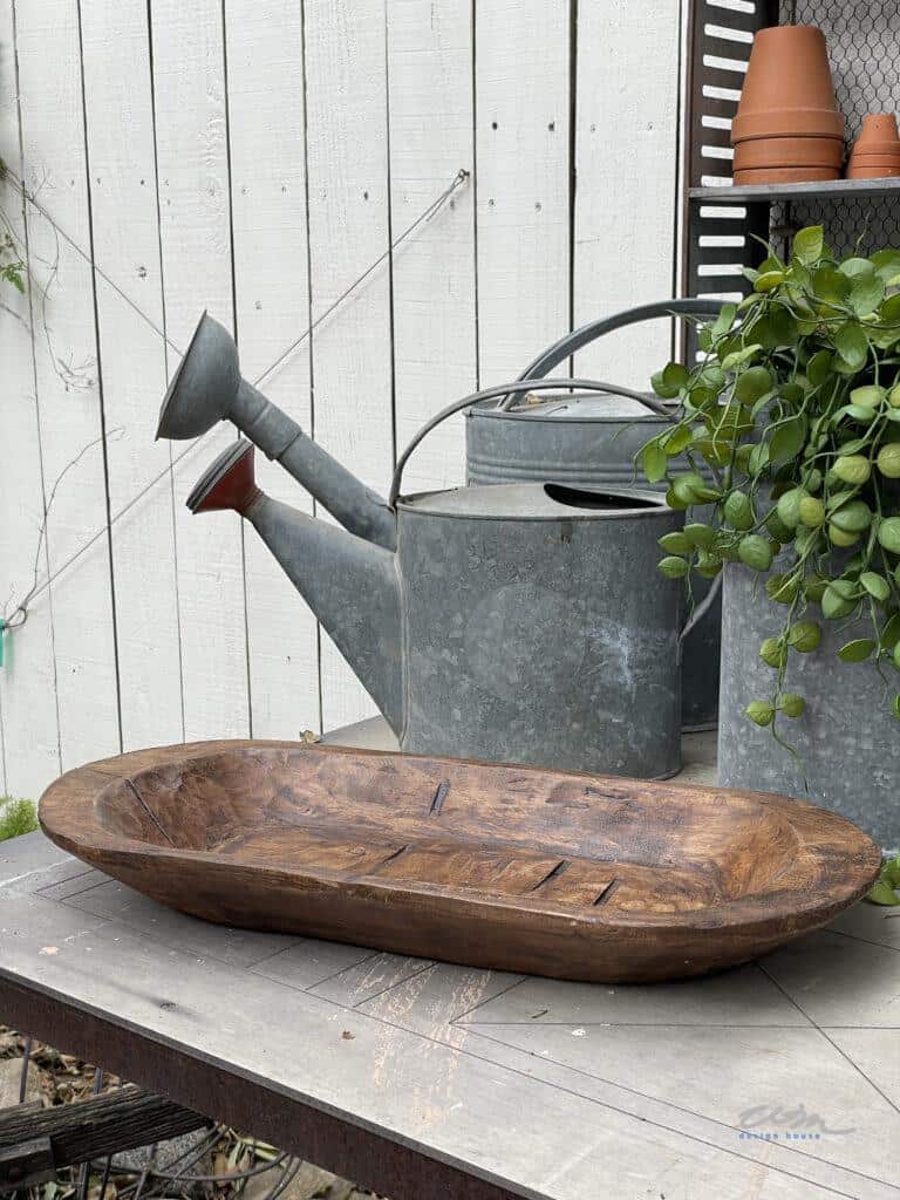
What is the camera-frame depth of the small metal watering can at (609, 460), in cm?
111.8
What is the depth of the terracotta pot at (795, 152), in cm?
140.2
